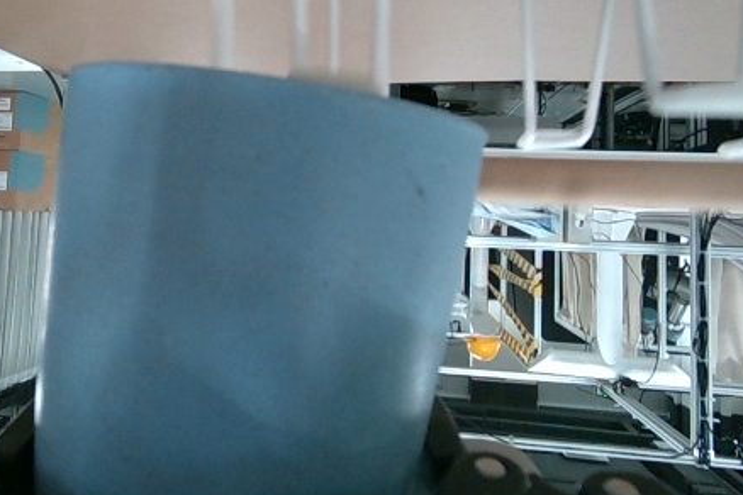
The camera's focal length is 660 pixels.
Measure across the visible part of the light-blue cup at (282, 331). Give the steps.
Actual size ≈ 7.9 cm
Edge pixels: (49, 308), (442, 348)
Apparent size = √((442 - 49)² + (348 - 308)²) = 395 px
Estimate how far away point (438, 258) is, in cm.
12.7
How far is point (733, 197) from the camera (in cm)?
15.9
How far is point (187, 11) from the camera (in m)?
0.60
